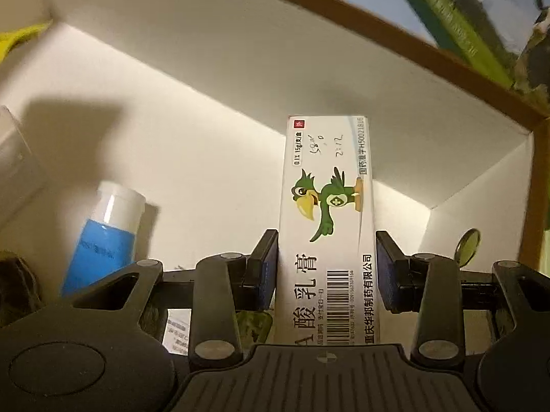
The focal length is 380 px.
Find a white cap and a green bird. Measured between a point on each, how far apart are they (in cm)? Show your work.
White cap: pixel (118, 209), depth ≈ 17.5 cm
Green bird: pixel (334, 195), depth ≈ 14.2 cm
Offset across the image ≈ 11.1 cm
Depth offset = 17.5 − 14.2 = 3.3 cm
Straight-line distance = √(offset across the image² + depth offset²) = √(11.1² + 3.3²) = 11.6 cm
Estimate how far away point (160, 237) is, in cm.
19.8
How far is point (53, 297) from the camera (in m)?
0.163
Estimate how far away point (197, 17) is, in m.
0.182
